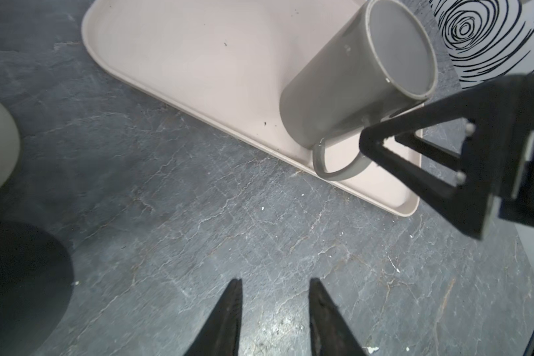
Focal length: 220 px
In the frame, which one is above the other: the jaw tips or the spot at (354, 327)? The jaw tips
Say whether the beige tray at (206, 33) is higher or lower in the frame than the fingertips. Higher
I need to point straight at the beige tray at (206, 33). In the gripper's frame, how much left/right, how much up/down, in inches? 2.5 inches left; 3.8 inches up
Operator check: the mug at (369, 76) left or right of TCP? Right
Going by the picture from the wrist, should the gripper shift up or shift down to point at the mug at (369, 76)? Up
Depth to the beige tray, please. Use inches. 8.5 inches
